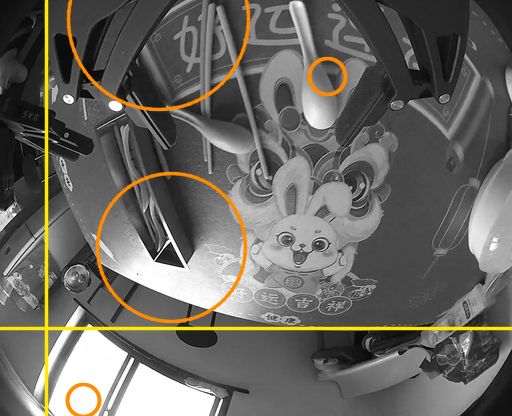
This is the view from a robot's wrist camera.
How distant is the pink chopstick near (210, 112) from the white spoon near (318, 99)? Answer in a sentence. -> The pink chopstick near (210, 112) lies at a distance from the white spoon near (318, 99) of about 0.125 m.
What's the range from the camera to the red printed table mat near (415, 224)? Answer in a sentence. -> The red printed table mat near (415, 224) is at a depth of 0.227 m.
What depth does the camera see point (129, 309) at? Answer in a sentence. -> Point (129, 309) sits 1.078 m from the camera.
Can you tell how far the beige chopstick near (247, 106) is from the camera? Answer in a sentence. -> Judging by eye, the beige chopstick near (247, 106) is 0.201 m from the camera.
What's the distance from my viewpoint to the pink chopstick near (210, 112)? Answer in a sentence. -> The range from the camera to the pink chopstick near (210, 112) is 0.213 m.
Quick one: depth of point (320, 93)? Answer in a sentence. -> Point (320, 93) has a depth from the camera of 0.166 m.
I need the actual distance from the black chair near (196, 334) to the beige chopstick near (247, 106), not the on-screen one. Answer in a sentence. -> The actual distance between the black chair near (196, 334) and the beige chopstick near (247, 106) is close to 1.012 m.
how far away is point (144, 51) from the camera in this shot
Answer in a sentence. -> The picture puts point (144, 51) at a depth of 0.179 m.
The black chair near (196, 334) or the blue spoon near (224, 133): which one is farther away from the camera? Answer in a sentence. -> Ranking the black chair near (196, 334) and the blue spoon near (224, 133) by depth, the farther comes out as the black chair.
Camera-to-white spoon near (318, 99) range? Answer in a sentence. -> From the lens, the white spoon near (318, 99) is about 0.170 m away.
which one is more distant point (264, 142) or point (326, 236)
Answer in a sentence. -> Of the two, point (264, 142) and point (326, 236), the farther is point (326, 236).
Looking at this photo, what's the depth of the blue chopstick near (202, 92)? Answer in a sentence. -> Judging by eye, the blue chopstick near (202, 92) is 0.199 m from the camera.
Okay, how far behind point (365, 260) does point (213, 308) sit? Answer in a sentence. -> How much farther point (213, 308) is than point (365, 260) from the camera: 0.207 m.
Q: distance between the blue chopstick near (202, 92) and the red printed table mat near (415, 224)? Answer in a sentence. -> A straight line from the blue chopstick near (202, 92) to the red printed table mat near (415, 224) would be 0.347 m long.
